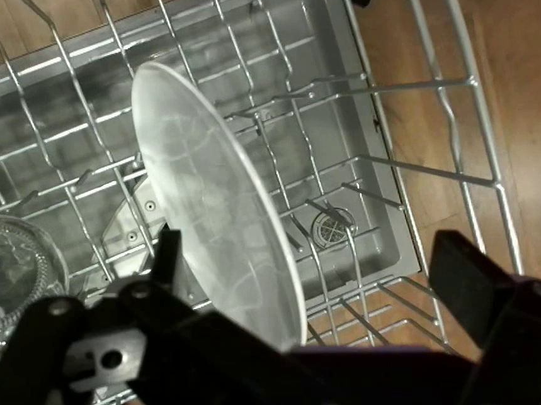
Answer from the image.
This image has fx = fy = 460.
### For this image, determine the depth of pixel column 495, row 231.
About 45.7 inches.

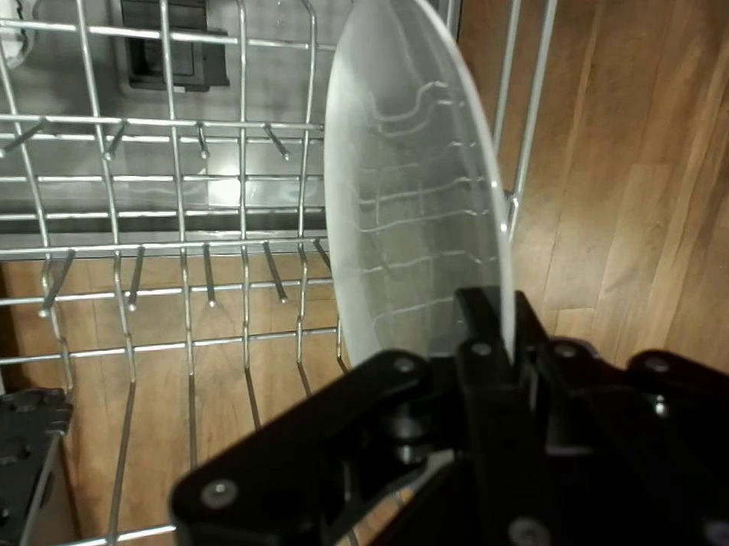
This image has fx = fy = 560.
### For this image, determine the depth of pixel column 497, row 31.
About 39.0 inches.

